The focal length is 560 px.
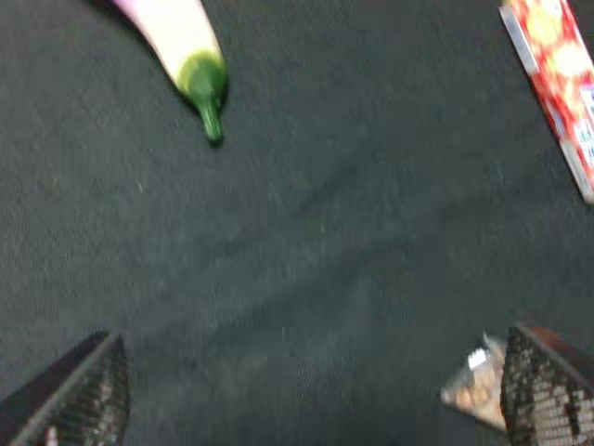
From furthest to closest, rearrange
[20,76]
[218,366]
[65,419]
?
[218,366], [20,76], [65,419]

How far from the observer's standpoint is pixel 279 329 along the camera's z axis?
1.076 feet

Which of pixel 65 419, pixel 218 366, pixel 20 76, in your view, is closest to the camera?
pixel 65 419

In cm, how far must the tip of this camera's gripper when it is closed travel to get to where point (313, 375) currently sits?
22.2

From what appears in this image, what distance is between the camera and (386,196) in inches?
12.74

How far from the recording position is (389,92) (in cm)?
31.6

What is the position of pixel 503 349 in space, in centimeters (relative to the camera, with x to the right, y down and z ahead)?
(11.6, 7.1, 32.3)

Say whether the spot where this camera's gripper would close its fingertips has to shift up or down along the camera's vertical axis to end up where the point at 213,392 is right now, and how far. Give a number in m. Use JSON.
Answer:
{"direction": "down", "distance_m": 0.068}

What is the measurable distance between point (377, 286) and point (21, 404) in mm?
255

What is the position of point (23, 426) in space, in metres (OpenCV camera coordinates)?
(-0.042, 0.031, 0.088)

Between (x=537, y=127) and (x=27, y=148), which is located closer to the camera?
(x=27, y=148)

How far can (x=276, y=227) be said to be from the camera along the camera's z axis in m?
0.319

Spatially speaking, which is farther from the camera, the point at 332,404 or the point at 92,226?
the point at 332,404

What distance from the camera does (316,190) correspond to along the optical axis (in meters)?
0.319

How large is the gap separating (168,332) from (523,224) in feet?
0.706

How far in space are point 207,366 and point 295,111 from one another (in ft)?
0.503

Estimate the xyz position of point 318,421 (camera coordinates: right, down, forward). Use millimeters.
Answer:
(12, 117, 339)

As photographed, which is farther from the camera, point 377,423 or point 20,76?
point 377,423

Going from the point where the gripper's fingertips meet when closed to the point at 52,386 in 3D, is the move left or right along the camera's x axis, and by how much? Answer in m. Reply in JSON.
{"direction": "left", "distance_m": 0.045}

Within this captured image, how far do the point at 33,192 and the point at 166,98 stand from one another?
8.6 cm

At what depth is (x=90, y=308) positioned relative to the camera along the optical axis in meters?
0.315

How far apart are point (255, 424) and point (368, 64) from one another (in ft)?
0.709

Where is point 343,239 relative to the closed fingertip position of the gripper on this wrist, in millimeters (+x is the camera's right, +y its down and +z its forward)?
(23, -21, 204)

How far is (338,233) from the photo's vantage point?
324mm

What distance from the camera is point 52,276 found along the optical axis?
0.310m

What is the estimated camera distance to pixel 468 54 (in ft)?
1.041

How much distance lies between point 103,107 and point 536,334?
0.255 m
